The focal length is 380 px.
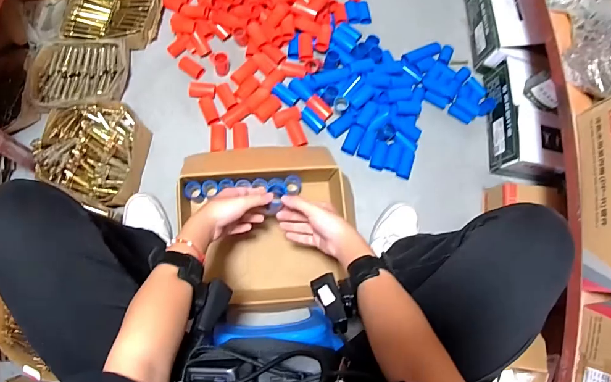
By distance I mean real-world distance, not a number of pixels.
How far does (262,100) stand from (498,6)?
0.594 m

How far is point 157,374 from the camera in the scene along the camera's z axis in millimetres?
266

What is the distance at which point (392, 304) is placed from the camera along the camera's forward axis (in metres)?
0.359

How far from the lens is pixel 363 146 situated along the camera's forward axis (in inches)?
29.19

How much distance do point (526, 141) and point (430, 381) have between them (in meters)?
0.598

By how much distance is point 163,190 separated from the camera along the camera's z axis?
68.6cm

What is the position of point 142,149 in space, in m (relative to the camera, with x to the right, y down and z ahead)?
(-0.306, -0.078, 0.665)

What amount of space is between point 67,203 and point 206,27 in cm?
54.8

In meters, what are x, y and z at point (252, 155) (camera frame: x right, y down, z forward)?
(-0.099, -0.066, 0.701)

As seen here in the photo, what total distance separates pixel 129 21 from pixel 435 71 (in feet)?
2.273

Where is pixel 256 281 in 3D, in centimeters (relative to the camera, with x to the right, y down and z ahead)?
(-8.7, 16.2, 66.2)

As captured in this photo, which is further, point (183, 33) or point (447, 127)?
point (447, 127)

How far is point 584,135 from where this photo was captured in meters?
0.462

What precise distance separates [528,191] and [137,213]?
74.2cm

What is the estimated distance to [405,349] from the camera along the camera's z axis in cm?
31.5

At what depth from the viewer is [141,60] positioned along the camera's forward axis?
0.732m

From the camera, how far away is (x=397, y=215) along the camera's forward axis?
27.45 inches

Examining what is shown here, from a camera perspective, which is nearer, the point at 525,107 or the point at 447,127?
the point at 525,107

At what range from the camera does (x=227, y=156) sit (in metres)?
0.679

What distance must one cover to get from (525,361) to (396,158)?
18.07 inches
